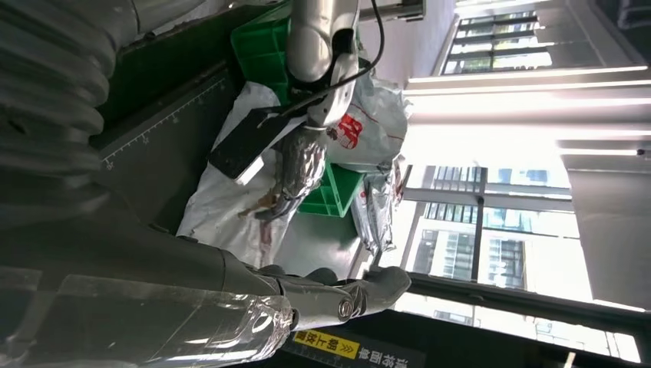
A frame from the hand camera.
(1) Determine whether the spot at pixel (199, 227) or the spot at pixel (277, 77) is closer to the camera. Answer in a sentence.
Solution: The spot at pixel (199, 227) is the nearer one.
(2) In this photo, does the parcel seen at (231, 200) lie less than 100 cm from the point the shot was taken from?
Solution: yes
(3) If you stretched a string from the spot at pixel (214, 221) straight to the parcel seen at (231, 200), how long would it be? Tell me briefly.
Solution: Somewhere around 3.7 cm.
